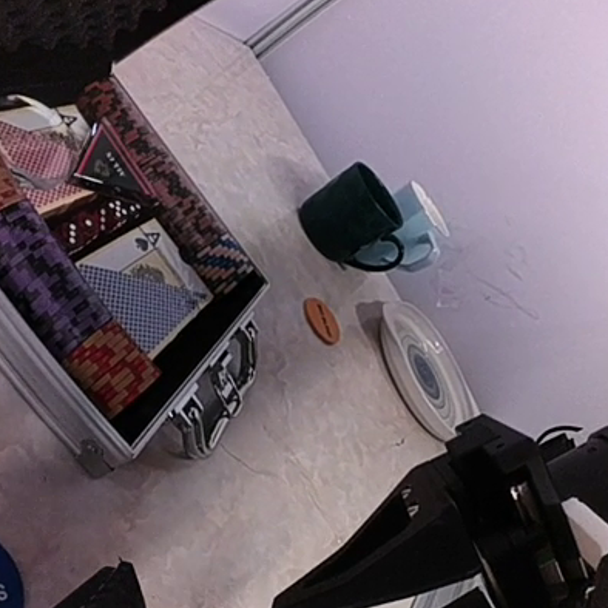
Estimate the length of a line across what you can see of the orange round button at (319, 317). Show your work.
Actual size: about 5.1 cm
Edges: (306, 298), (337, 342)
Size in pixels = sqrt((337 - 306)^2 + (342 - 298)^2) = 54 px
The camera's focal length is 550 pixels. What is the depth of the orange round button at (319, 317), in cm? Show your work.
Depth = focal length * actual size / size in pixels = 550 * 5.1 / 54 = 51.9 cm
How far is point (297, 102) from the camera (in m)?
0.846
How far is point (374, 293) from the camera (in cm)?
67.8
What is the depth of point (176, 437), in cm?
28.6
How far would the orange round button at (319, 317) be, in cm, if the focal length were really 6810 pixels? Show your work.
Depth = focal length * actual size / size in pixels = 6810 * 5.1 / 54 = 643.2 cm
